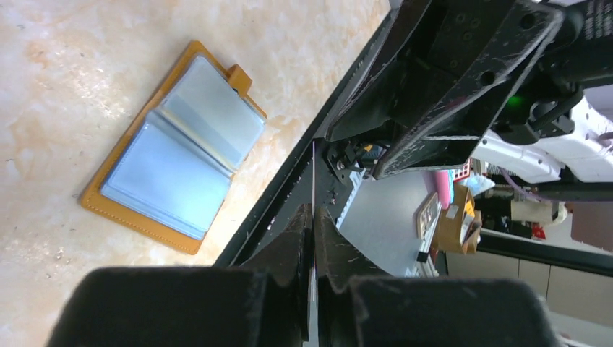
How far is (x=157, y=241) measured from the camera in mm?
254

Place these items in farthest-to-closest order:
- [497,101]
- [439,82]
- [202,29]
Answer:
[202,29] > [439,82] > [497,101]

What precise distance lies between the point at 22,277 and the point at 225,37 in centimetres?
23.7

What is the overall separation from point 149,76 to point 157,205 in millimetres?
100

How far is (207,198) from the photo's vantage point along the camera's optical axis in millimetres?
278

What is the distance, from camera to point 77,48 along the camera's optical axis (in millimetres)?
201

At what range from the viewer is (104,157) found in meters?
0.22

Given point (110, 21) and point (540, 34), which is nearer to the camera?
point (540, 34)

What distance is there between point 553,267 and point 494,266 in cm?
65.8

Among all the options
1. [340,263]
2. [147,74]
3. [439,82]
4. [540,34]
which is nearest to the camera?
[340,263]

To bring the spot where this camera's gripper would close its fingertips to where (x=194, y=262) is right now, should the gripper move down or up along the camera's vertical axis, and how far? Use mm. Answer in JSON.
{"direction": "down", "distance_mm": 62}

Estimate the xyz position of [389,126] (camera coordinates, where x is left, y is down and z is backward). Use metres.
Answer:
(-0.110, -0.066, -0.438)

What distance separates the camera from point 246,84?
0.967 feet

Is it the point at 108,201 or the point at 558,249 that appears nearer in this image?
the point at 108,201

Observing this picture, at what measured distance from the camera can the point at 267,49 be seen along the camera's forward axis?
0.34 metres

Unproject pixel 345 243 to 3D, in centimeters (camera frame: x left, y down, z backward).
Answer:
(-1.0, 2.1, -9.5)

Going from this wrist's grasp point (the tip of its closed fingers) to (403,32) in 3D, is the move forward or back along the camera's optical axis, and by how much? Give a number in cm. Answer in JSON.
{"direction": "forward", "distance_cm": 5.0}

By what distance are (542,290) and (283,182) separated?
15.996 ft

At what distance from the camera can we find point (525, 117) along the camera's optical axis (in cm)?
28.0

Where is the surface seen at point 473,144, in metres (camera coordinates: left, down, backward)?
(-0.108, -0.019, -0.206)

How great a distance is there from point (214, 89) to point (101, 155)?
101mm

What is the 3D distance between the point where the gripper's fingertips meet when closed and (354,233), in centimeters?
38.7

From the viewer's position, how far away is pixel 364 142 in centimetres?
47.4

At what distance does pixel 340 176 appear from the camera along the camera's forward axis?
462 mm

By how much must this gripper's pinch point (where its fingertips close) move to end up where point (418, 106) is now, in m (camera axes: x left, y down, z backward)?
(-0.078, -0.068, -0.079)

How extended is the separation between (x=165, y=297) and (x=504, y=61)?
195 millimetres
